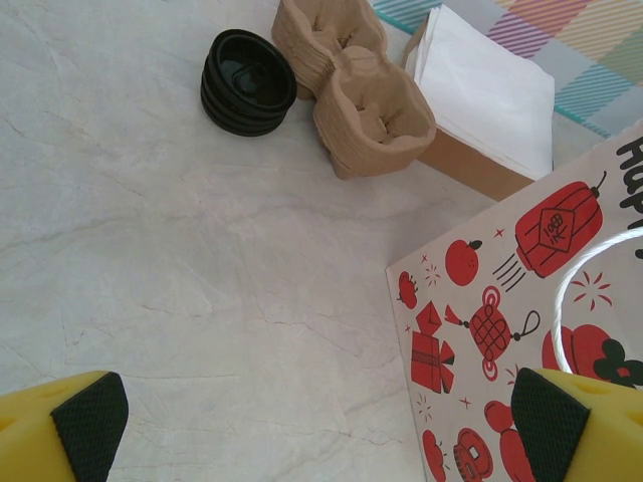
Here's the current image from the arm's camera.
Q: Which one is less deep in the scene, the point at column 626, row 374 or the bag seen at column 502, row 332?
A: the point at column 626, row 374
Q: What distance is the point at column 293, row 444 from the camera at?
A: 31.8 centimetres
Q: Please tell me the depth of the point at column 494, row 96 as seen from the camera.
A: 50.0 centimetres
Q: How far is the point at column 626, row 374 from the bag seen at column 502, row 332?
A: 7.8 centimetres
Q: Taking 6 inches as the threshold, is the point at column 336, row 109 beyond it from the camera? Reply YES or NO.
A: YES
